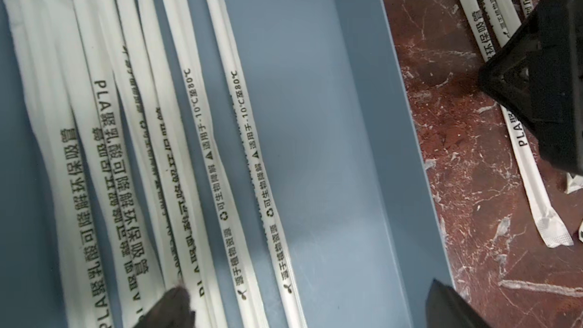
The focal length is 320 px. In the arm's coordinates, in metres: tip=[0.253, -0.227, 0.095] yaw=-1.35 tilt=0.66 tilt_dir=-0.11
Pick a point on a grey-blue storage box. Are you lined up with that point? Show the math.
Grey-blue storage box: at (372, 33)
Spot straight below the gripper: (274, 245)
Offset right in the image ≈ 0.049 m
Offset up in the image ≈ 0.106 m
Image right, in the arm's axes = (cos(yaw), sin(yaw)) = (cos(-1.35), sin(-1.35)) = (0.219, -0.976)
Image up, in the arm's axes = (-sin(yaw), cos(yaw)) = (0.976, 0.219)
Move = offset right × image right + offset up × image up = 0.049 × (0.219, -0.976) + 0.106 × (0.976, 0.219) = (0.114, -0.025) m
Target = tip + move = (0.253, -0.227) + (0.114, -0.025) = (0.367, -0.252) m
Length of the move = √(0.114² + (-0.025)²) = 0.117 m
Lined up (within 0.02 m)? 0.117 ≥ 0.02, so no
